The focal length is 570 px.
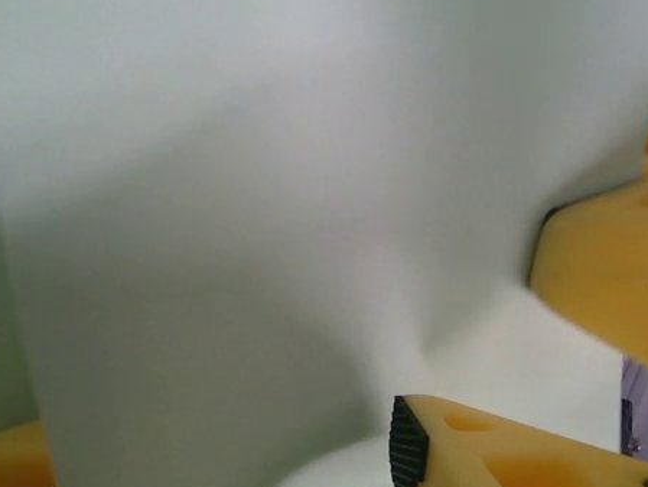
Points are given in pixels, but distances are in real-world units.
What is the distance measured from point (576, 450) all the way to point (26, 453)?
69mm

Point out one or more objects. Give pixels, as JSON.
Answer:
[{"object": "curved sheet", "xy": [285, 151]}]

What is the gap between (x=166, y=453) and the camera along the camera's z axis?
0.237 ft

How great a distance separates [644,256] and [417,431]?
39 mm

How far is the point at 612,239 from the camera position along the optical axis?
81mm

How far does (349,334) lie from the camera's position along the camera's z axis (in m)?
0.086

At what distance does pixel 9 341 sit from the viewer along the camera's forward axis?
8.1 centimetres

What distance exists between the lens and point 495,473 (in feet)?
0.244

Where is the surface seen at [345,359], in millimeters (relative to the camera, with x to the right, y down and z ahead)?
(3, 17, 87)

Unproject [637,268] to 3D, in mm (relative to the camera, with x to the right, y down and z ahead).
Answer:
(42, 3, 81)

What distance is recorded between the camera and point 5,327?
81mm

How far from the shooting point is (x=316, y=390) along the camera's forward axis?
0.278ft

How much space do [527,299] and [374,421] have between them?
0.116ft

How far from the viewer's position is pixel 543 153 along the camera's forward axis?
89mm
